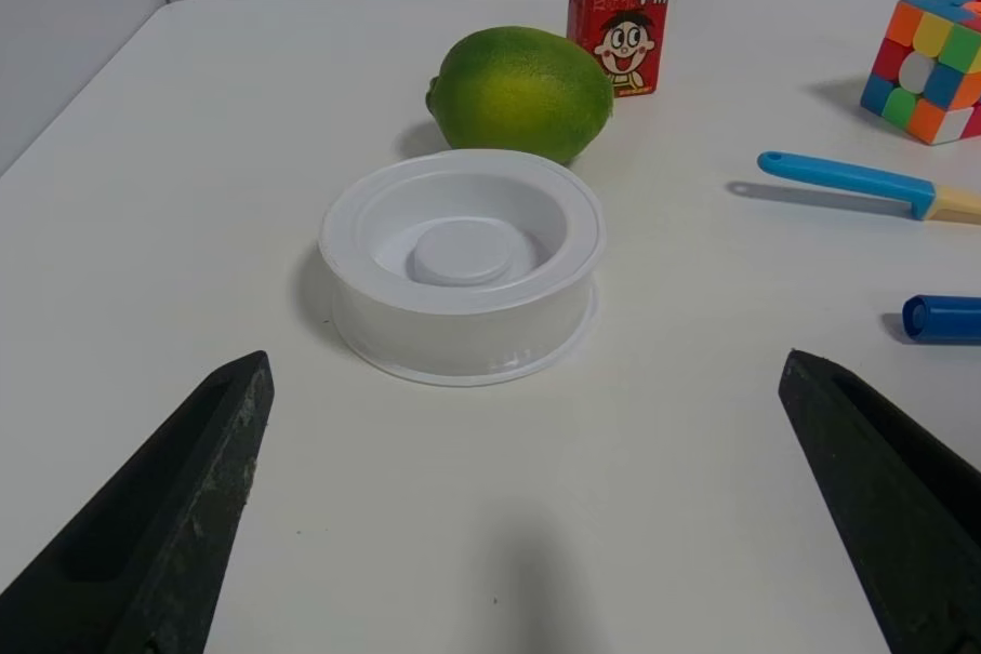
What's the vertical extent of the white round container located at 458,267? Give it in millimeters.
Its top is 34 mm up.
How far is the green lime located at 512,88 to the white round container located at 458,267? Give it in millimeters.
Roughly 96 mm.
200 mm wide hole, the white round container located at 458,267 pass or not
yes
